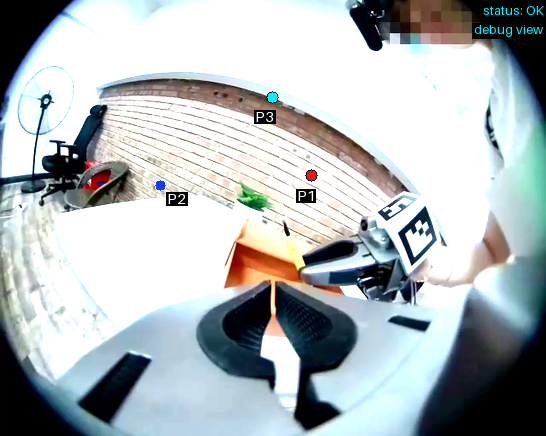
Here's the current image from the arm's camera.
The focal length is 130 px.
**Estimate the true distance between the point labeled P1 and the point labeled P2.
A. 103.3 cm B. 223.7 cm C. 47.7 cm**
A

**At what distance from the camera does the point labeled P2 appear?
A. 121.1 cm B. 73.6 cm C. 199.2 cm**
B

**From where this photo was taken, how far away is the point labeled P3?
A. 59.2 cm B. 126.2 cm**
A

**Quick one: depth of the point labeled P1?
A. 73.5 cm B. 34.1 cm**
A

